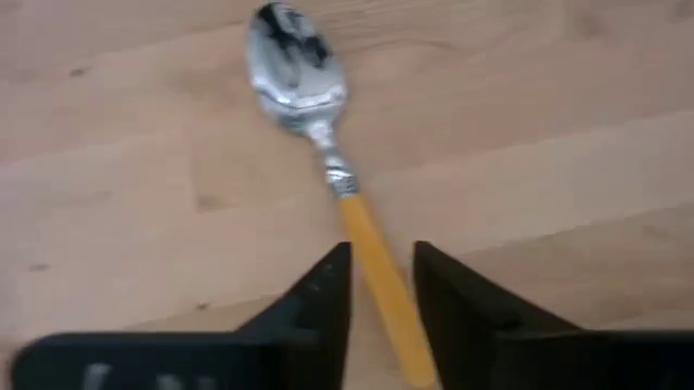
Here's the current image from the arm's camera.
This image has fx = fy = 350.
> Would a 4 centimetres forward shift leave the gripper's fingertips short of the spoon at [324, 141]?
yes
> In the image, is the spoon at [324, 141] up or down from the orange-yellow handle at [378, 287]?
up
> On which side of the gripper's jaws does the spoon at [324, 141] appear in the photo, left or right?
left
